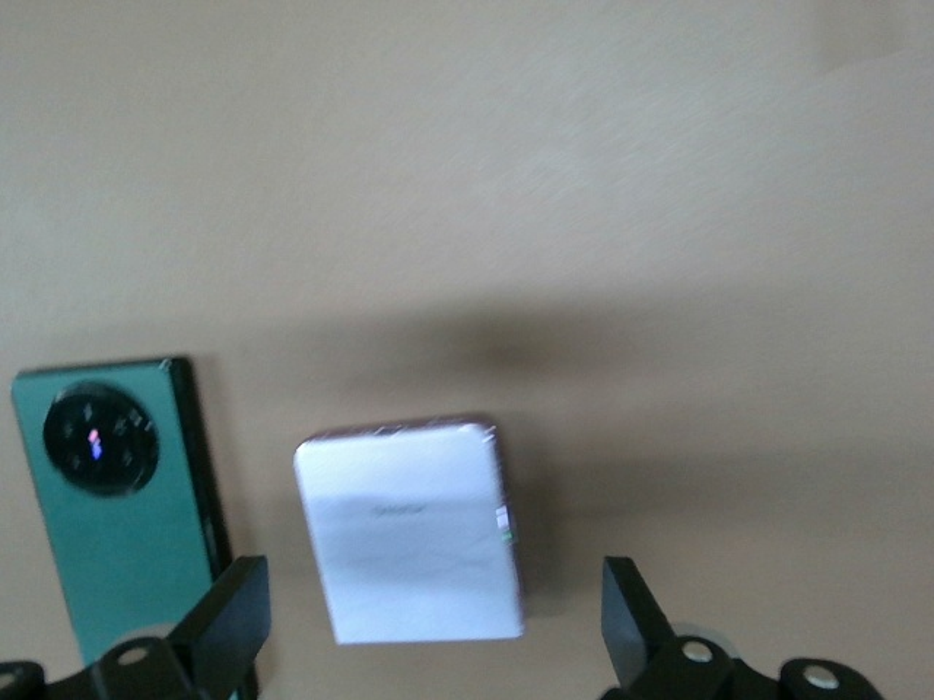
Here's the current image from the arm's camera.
From the fingertips, the distance to the small squarish pale lilac-white phone near (x=407, y=528) comes to 1.8in.
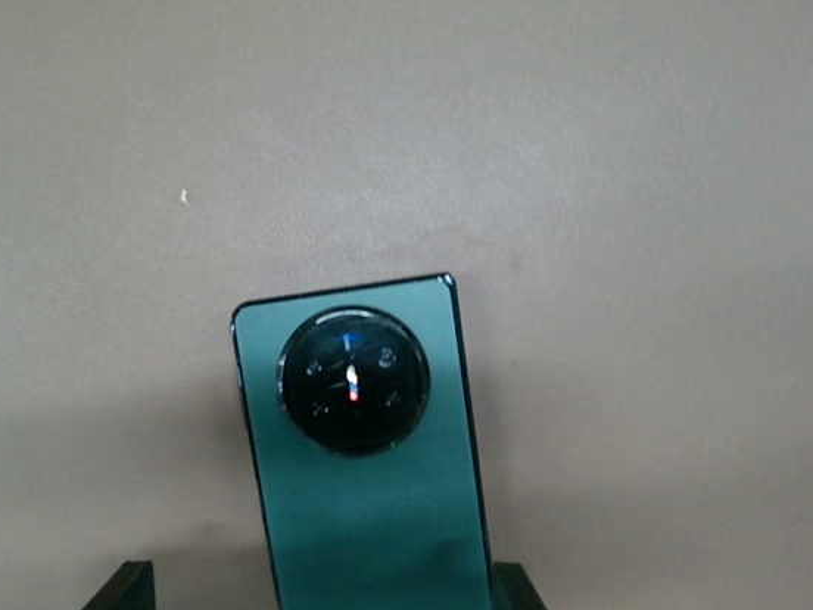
From the fingertips, the distance to the phone near (x=364, y=486) comes to 1.2in.
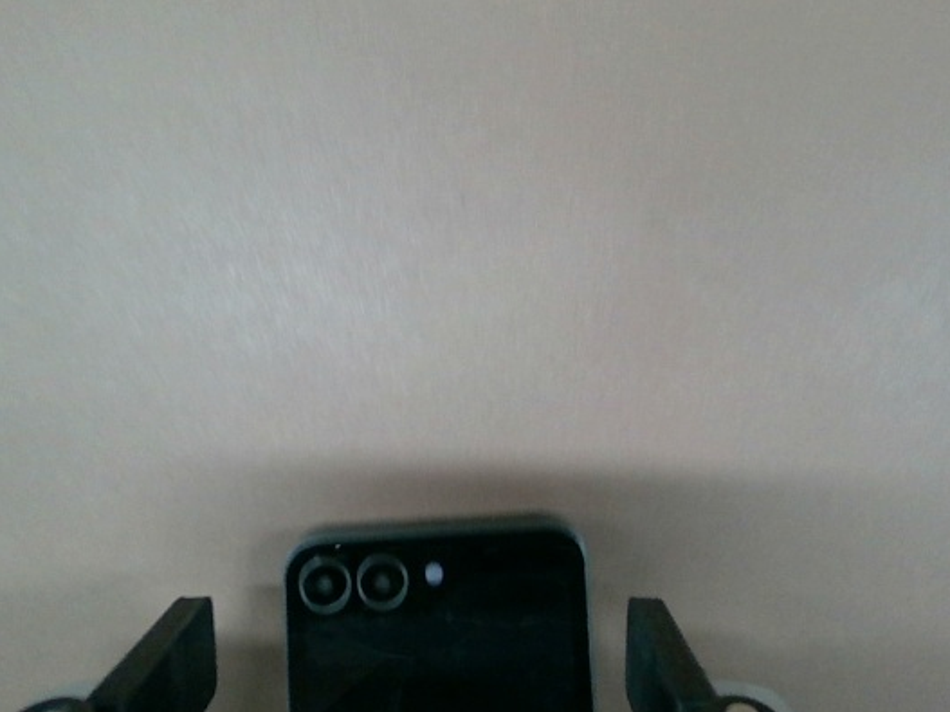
From the fingertips, the distance to the small glossy black phone near (x=437, y=648) comes to 0.3in.
